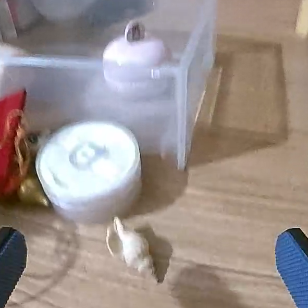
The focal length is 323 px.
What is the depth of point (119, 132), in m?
0.205
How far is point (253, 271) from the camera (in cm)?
16.1
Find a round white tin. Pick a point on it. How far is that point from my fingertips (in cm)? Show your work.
Where the fingertips would meet: pixel (152, 234), depth ~ 12.9 cm
Round white tin: pixel (92, 172), depth ~ 18.4 cm
Ahead = object depth - fingertip depth = 18.4 - 12.9 = 5.5 cm
Right of the fingertips ~ -3.4 cm
Down from the fingertips ~ -2.1 cm
Distance = sqrt(ahead**2 + right**2 + down**2) = sqrt(5.5**2 + (-3.4)**2 + (-2.1)**2) = 6.8 cm
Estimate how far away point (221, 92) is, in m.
0.281
